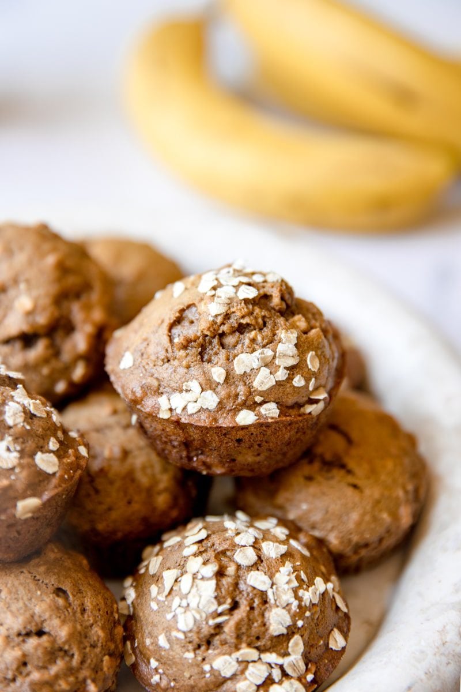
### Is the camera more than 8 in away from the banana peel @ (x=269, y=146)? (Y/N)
Y

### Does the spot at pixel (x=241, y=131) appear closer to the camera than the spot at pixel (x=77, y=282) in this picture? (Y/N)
N

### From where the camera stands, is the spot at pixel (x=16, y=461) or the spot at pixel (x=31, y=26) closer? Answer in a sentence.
Looking at the spot at pixel (x=16, y=461) and the spot at pixel (x=31, y=26), what sits nearer the lens is the spot at pixel (x=16, y=461).

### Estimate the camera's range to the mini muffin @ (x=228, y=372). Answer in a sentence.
The mini muffin @ (x=228, y=372) appears at a camera distance of 10.4 in.

